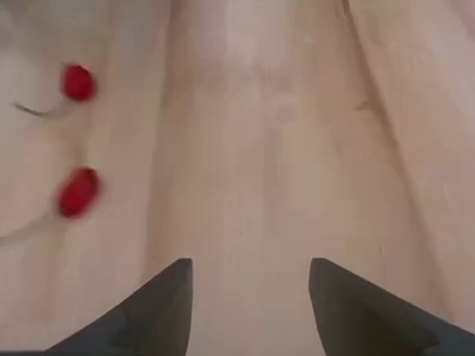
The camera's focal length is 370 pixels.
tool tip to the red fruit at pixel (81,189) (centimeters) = 13.5
